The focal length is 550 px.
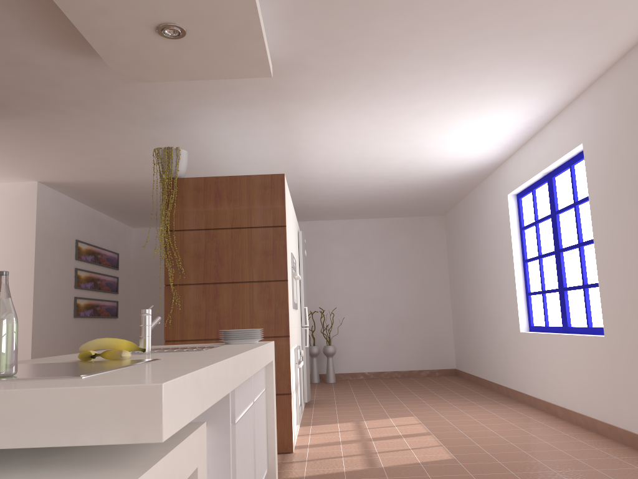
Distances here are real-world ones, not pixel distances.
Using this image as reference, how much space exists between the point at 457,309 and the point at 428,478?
5.34 m

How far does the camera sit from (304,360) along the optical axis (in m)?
5.89

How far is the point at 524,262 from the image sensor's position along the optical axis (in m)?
5.71

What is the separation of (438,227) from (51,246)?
5.59 m

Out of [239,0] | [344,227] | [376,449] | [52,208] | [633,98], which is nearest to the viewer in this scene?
[239,0]

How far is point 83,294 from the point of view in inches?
273

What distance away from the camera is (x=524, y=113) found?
4489mm

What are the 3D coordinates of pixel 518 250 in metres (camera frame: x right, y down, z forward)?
(2.07, 0.11, 5.76)

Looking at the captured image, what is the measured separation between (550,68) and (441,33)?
0.98 metres

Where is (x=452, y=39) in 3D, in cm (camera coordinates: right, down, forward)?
(78, -117, 324)

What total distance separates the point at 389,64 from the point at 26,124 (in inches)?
112

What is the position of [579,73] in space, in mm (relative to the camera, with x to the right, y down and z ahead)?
(1778, -1131, 3776)

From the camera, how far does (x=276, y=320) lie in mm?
3970

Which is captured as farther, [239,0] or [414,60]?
[414,60]

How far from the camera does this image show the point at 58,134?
4.53 meters

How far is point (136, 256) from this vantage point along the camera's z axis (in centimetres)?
882

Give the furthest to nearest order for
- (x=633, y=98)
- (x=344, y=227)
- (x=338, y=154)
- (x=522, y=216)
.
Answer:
(x=344, y=227), (x=522, y=216), (x=338, y=154), (x=633, y=98)

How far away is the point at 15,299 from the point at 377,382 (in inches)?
190

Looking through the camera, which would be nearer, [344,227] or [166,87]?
[166,87]

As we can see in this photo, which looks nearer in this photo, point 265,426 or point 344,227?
point 265,426

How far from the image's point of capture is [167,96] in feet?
12.7

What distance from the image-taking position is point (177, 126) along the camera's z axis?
447 cm

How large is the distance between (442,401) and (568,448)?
89.1 inches
